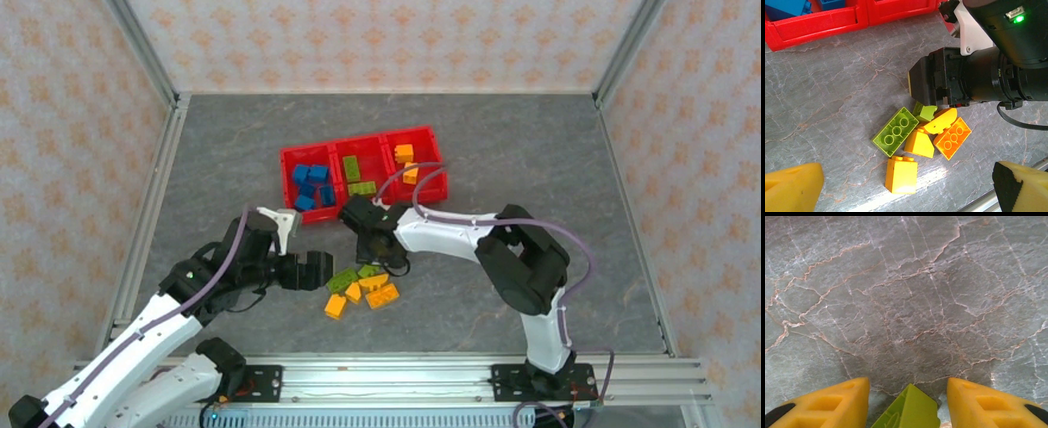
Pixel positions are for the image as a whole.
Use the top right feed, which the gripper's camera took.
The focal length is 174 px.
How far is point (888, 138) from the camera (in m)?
0.237
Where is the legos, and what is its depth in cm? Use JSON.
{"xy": [896, 131], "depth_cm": 24.2}
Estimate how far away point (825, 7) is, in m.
0.227
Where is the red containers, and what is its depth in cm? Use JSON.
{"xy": [818, 26], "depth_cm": 20.1}
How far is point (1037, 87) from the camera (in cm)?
13.4
